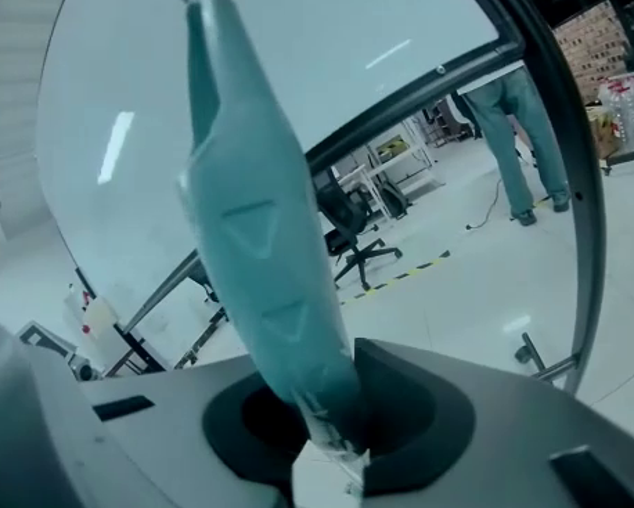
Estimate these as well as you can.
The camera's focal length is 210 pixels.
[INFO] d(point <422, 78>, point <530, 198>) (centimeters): 136
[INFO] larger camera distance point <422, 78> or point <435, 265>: point <435, 265>
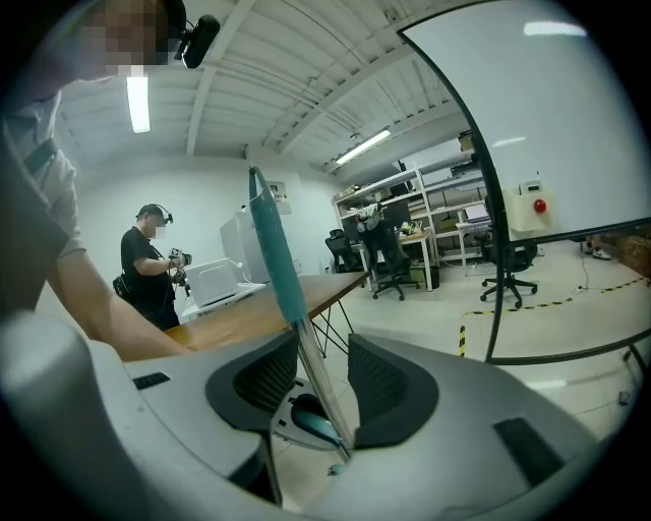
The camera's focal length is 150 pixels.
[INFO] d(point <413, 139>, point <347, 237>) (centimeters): 251
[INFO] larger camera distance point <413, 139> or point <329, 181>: point <329, 181>
